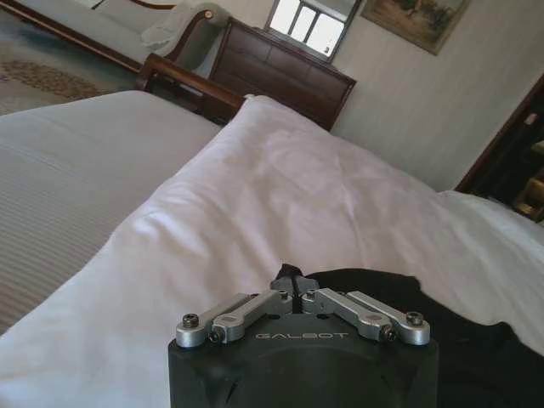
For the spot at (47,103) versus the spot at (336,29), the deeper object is the spot at (336,29).
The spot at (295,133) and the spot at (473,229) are 63 cm apart.
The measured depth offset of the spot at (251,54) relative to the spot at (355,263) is 228 cm.
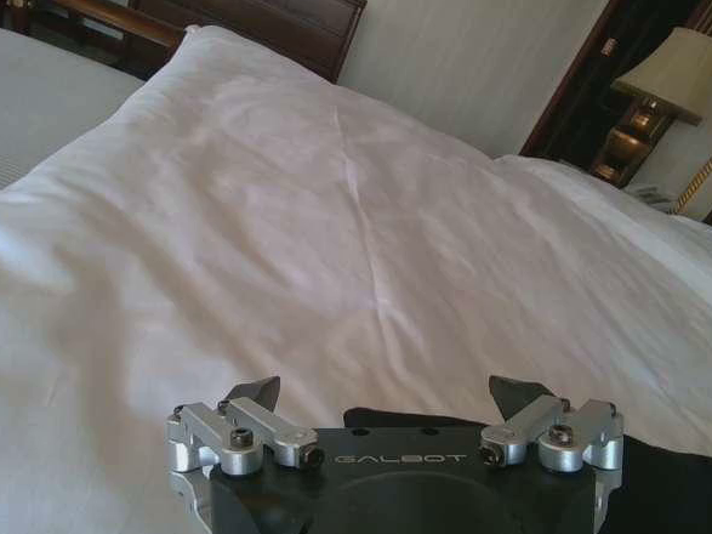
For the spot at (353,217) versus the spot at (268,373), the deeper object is the spot at (353,217).
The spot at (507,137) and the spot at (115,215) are 363 cm apart.
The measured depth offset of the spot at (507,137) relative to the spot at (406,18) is 48 cm.
